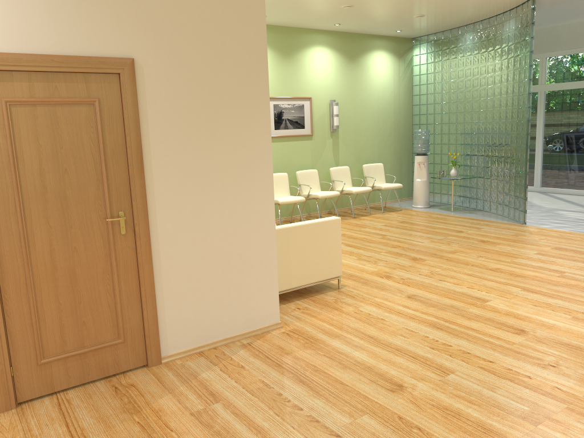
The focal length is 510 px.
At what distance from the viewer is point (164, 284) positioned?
360 centimetres

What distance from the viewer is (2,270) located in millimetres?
3008

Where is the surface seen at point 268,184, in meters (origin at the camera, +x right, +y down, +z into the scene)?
(-0.18, -0.27, 3.99)

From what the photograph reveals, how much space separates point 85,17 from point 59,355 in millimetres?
2123

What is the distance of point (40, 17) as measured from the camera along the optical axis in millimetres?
2953

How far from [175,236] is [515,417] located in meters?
2.42

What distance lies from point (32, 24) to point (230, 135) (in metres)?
1.42

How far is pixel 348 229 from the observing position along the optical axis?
8.10 m

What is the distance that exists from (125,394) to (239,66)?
240cm

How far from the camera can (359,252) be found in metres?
6.62

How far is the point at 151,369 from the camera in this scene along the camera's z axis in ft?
11.7

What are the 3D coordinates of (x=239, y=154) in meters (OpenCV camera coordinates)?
(-0.40, -0.49, 3.81)

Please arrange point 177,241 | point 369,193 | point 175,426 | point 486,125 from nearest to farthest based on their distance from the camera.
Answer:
point 175,426, point 177,241, point 486,125, point 369,193

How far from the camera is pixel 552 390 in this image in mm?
3081

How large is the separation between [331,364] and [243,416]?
32.5 inches

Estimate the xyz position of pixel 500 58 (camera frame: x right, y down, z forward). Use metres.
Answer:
(3.48, -2.68, 8.44)

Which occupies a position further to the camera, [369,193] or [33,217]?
[369,193]

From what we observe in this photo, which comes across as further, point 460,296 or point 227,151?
point 460,296

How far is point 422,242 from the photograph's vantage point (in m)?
7.04

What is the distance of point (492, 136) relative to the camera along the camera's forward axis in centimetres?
882

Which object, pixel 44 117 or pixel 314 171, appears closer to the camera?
pixel 44 117

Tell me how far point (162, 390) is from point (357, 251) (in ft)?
12.7

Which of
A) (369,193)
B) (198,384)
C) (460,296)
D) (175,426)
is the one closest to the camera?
(175,426)
